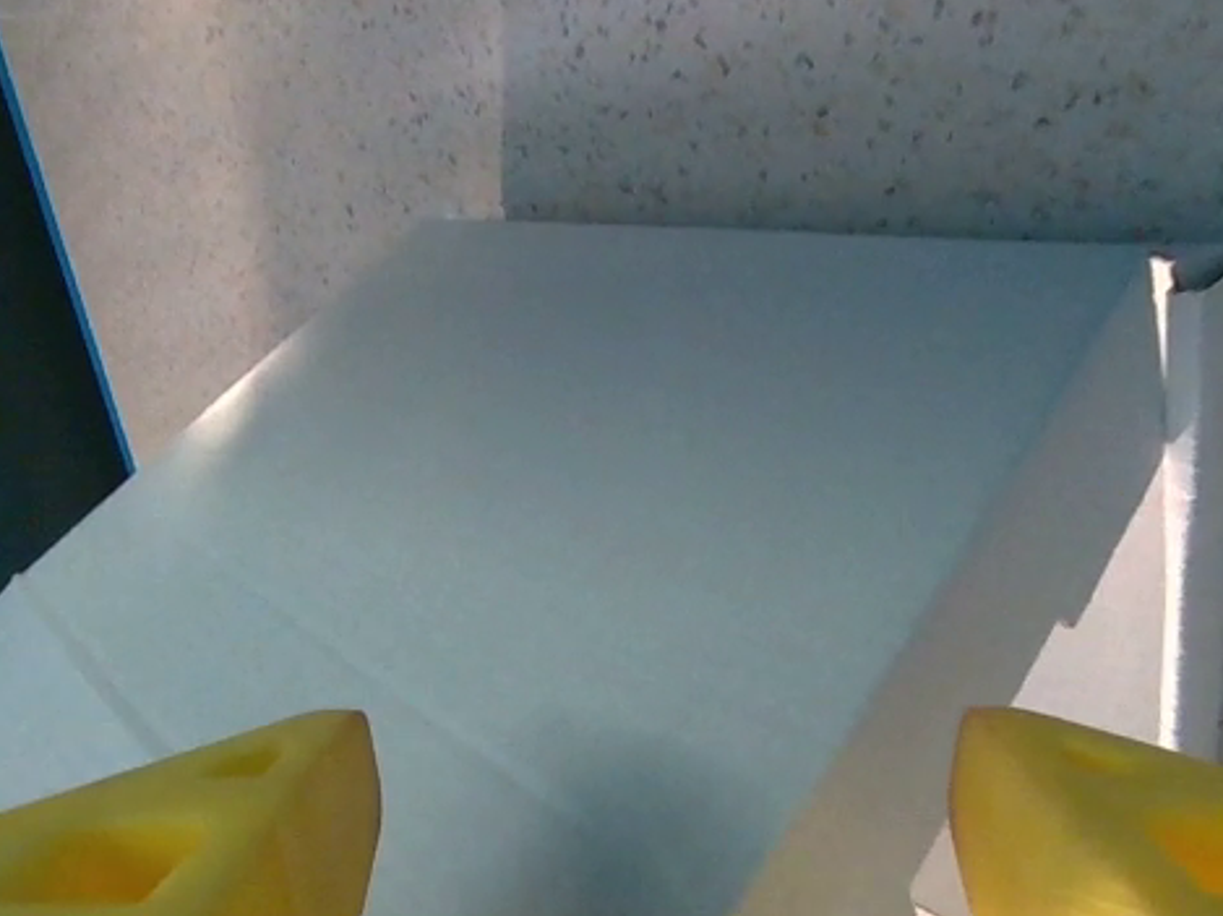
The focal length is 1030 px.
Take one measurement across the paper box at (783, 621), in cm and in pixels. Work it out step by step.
Real span ≈ 24.1 cm
Endpoints: (4, 595), (1221, 636)
Span in pixels = √((1221 − 4)² + (636 − 595)²) = 1218 px
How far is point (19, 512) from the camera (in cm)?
68.9
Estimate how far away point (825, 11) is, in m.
0.199
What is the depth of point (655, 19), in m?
0.232
